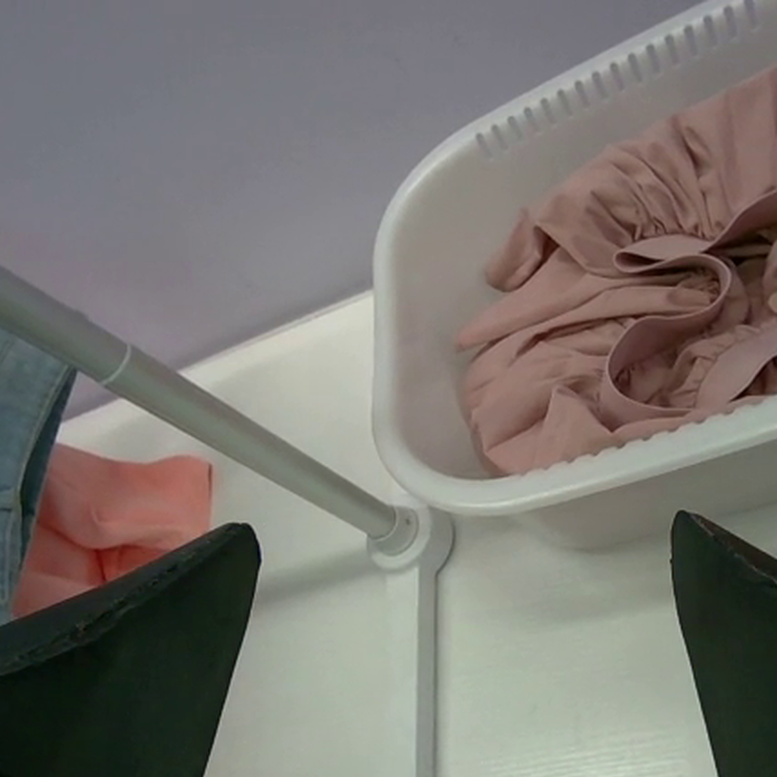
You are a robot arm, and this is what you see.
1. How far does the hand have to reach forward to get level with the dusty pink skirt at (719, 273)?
Still 23.0 centimetres.
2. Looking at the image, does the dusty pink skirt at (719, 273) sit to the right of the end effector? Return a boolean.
True
